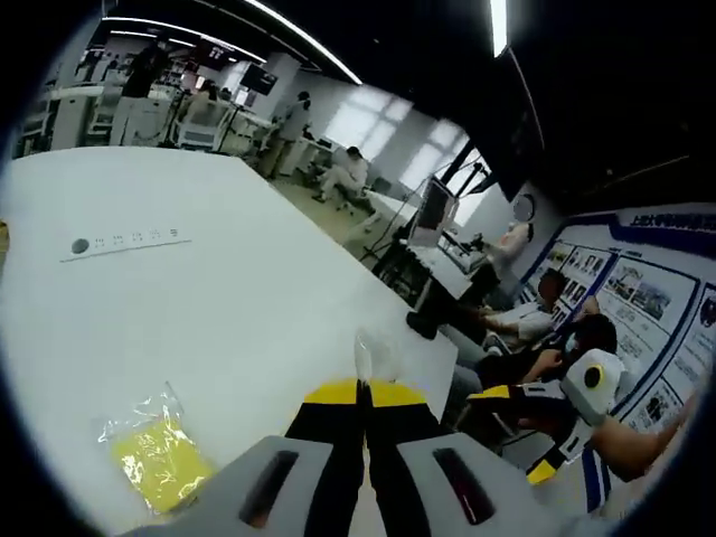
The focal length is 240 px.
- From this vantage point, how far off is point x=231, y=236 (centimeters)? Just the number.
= 46.3
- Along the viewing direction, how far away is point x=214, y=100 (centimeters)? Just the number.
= 162.0
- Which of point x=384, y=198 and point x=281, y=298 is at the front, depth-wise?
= point x=281, y=298
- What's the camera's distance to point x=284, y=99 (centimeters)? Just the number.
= 505.9
